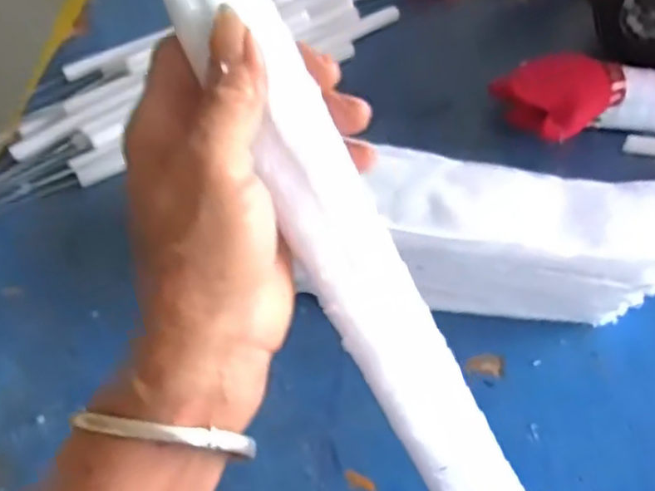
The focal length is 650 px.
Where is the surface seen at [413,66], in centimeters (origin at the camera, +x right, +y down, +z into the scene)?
(10.1, -19.5, 76.0)

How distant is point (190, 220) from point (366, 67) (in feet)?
1.865

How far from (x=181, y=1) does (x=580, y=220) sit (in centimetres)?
36.5

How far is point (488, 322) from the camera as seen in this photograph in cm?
52.1

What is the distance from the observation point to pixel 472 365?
49.5 centimetres

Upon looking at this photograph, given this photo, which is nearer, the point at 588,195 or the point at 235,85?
the point at 235,85

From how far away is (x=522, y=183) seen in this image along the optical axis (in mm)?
537

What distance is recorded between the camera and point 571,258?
0.474 m

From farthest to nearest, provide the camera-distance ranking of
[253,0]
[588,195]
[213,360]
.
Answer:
[588,195]
[253,0]
[213,360]

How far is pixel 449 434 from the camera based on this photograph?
25.7cm

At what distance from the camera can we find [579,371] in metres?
0.484

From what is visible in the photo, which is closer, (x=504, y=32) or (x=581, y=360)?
(x=581, y=360)

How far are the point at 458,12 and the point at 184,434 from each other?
0.719 metres

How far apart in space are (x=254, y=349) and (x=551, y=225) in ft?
1.115

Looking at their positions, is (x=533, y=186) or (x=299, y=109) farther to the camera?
(x=533, y=186)

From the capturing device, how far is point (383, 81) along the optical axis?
73.3 cm

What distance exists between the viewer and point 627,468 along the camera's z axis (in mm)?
429

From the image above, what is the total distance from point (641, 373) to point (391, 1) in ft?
1.705

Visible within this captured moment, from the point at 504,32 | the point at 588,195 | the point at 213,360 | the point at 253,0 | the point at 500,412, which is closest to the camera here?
the point at 213,360

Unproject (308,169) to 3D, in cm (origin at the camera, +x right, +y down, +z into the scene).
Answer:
(-0.5, -2.6, 24.4)

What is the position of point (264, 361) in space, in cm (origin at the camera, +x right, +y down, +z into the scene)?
(-2.2, 4.3, 23.5)

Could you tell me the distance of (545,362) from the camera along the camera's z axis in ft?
1.612

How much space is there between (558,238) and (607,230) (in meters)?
0.038
